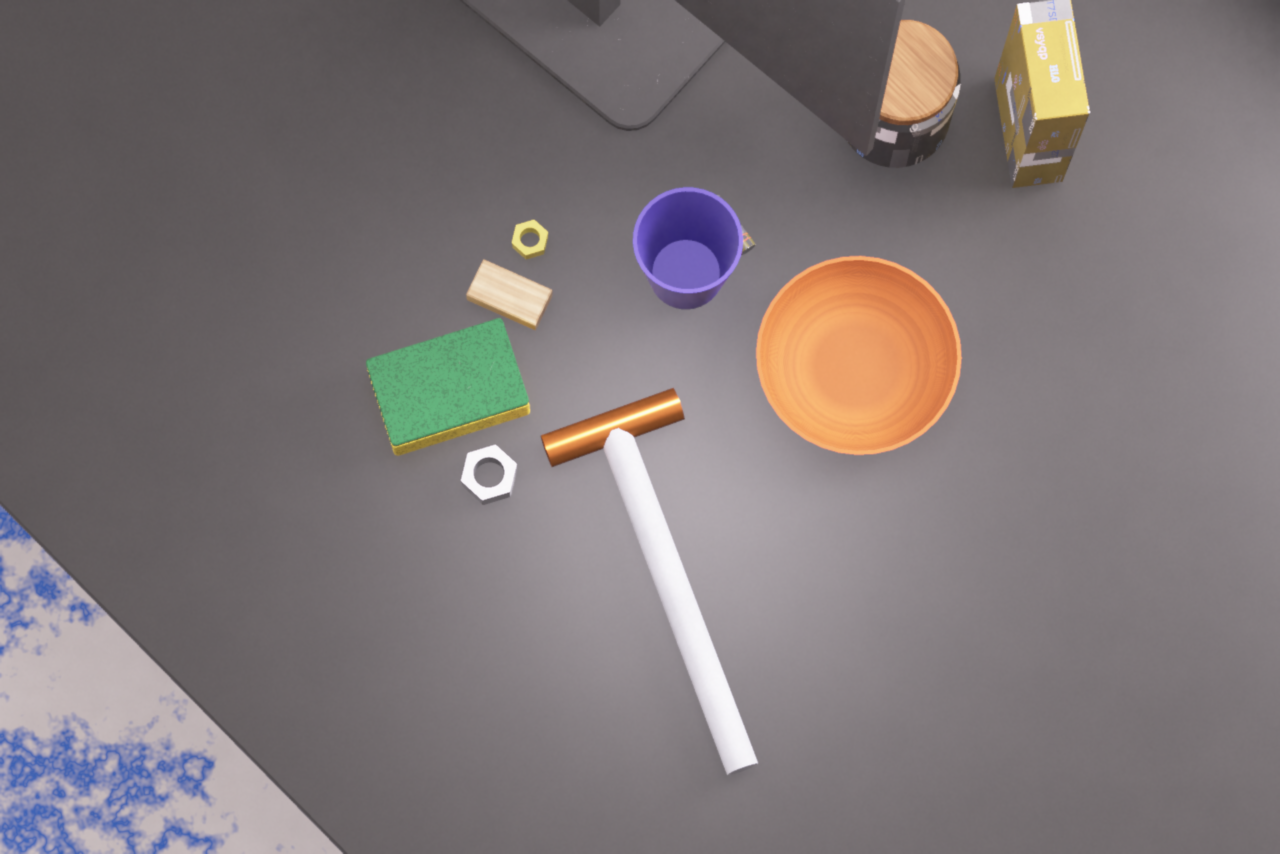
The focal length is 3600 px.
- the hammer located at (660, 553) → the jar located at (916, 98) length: 0.4 m
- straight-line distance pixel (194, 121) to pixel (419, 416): 0.3 m
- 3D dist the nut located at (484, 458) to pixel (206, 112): 0.4 m
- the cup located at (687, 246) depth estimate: 2.8 m
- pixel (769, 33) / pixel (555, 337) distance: 0.3 m
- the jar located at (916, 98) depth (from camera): 2.8 m
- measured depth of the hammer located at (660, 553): 2.8 m
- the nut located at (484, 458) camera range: 2.8 m
